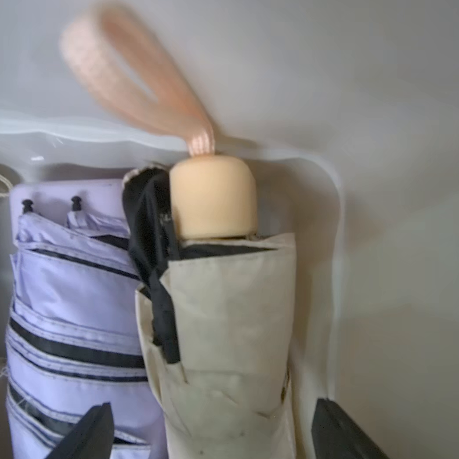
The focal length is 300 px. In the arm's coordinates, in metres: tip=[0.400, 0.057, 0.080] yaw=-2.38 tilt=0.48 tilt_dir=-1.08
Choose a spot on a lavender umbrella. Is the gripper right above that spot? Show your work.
Lavender umbrella: at (74, 313)
Where the gripper would land: (212, 420)
Offset right in the image ≈ -0.049 m
Offset up in the image ≈ 0.030 m
Image right, in the arm's axes = (cos(yaw), sin(yaw)) = (cos(-2.38), sin(-2.38)) = (-0.724, -0.690)
Image up, in the arm's axes = (-sin(yaw), cos(yaw)) = (0.690, -0.724)
Move = offset right × image right + offset up × image up = -0.049 × (-0.724, -0.690) + 0.030 × (0.690, -0.724) = (0.056, 0.012) m
New position = tip + move = (0.400, 0.057) + (0.056, 0.012) = (0.456, 0.069) m
Distance to move = √(0.056² + 0.012²) = 0.057 m
Lined up (within 0.02 m)? 0.057 ≥ 0.02, so no
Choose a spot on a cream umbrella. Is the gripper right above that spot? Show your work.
Cream umbrella: at (230, 335)
Where the gripper would land: (212, 420)
Offset right in the image ≈ 0.006 m
Offset up in the image ≈ 0.026 m
Image right, in the arm's axes = (cos(yaw), sin(yaw)) = (cos(-2.38), sin(-2.38)) = (-0.724, -0.690)
Image up, in the arm's axes = (-sin(yaw), cos(yaw)) = (0.690, -0.724)
Move = offset right × image right + offset up × image up = 0.006 × (-0.724, -0.690) + 0.026 × (0.690, -0.724) = (0.014, -0.023) m
New position = tip + move = (0.400, 0.057) + (0.014, -0.023) = (0.414, 0.034) m
Distance to move = √(0.014² + (-0.023)²) = 0.027 m
Lined up (within 0.02 m)? 0.027 ≥ 0.02, so no
